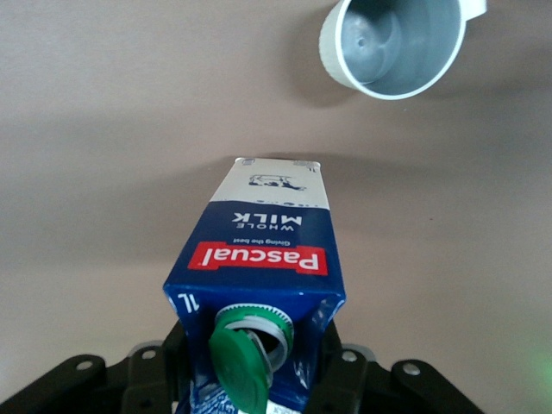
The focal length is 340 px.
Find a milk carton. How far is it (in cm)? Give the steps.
Pixel: (254, 286)
Endpoints: (172, 303), (340, 271)
Apparent size = √((340 - 172)² + (303 - 271)²) = 171 px
Physical size ≈ 6.5 cm
Depth = focal length · physical size / apparent size = 340 · 6.5 / 171 = 12.9 cm
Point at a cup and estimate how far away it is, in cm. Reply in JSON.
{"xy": [388, 49], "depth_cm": 29.8}
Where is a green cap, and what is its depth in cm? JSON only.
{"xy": [238, 364], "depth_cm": 11.6}
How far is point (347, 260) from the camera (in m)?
0.385
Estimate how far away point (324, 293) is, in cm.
12.1
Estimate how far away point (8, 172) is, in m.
0.330
